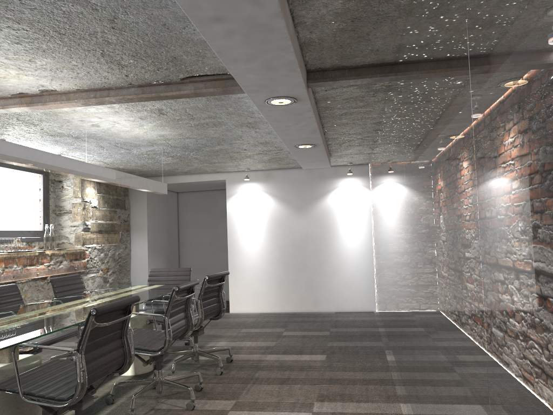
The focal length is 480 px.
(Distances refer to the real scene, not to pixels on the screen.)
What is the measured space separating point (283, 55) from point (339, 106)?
1.57 metres

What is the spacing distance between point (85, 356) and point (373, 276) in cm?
518

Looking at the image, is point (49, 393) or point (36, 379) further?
point (36, 379)

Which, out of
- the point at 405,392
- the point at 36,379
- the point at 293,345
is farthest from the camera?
the point at 293,345

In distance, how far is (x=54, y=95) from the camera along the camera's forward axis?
3.21m

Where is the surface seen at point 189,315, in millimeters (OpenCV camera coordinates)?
(-659, 819, 3640)

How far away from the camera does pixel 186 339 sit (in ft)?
15.9

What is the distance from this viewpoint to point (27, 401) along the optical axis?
224 cm

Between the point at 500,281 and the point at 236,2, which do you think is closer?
the point at 500,281

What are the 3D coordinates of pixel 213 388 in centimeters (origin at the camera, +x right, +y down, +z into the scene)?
(-48, 138, 365)

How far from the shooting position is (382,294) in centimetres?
516

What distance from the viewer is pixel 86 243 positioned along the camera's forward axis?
248 inches

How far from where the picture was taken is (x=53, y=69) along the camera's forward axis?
278cm

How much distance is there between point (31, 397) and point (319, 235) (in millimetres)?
5180

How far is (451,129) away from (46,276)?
5.09 m

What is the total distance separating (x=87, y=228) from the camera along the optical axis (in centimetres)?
634

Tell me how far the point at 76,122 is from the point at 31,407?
229 cm

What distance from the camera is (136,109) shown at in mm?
3689

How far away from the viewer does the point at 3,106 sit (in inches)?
128

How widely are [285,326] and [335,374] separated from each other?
218 cm

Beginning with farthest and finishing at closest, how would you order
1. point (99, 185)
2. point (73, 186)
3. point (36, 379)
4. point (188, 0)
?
point (99, 185) > point (73, 186) > point (36, 379) > point (188, 0)

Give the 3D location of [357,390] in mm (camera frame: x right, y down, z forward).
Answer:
(590, 1332, 3478)
